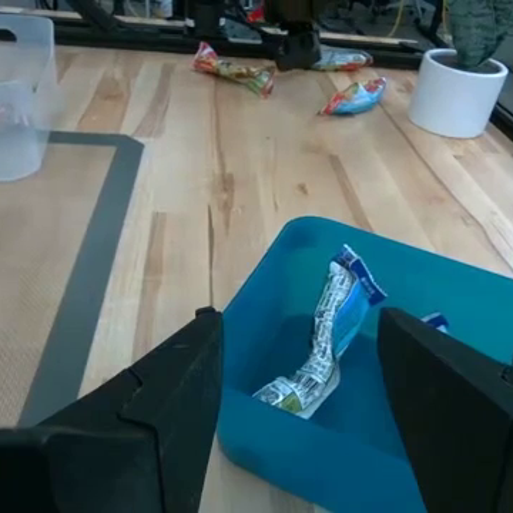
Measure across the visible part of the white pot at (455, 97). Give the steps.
True span ≈ 8.9 cm
Edges: (417, 83), (494, 105)
Span in the image = sqrt((494 - 417)^2 + (105 - 83)^2) = 80 px
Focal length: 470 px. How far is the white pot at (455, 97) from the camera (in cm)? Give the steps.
Distance = focal length * true span / span in the image = 470 * 8.9 / 80 = 52.3 cm
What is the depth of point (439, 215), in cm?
40.4
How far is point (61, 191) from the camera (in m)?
0.373
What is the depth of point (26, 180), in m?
0.381
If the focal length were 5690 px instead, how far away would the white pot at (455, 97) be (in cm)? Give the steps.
Distance = focal length * true span / span in the image = 5690 * 8.9 / 80 = 633.0 cm
